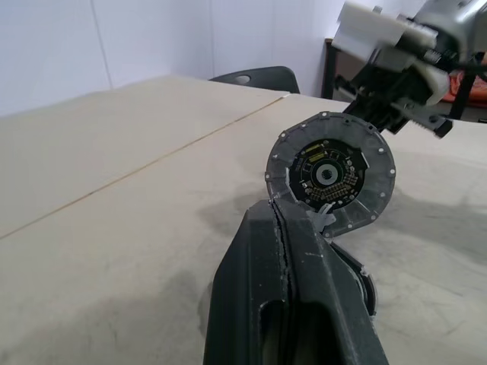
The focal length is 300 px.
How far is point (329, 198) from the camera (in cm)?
19.1
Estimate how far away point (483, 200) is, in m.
0.298
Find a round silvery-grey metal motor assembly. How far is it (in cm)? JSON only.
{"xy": [330, 163], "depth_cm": 18.6}
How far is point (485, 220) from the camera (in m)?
0.268
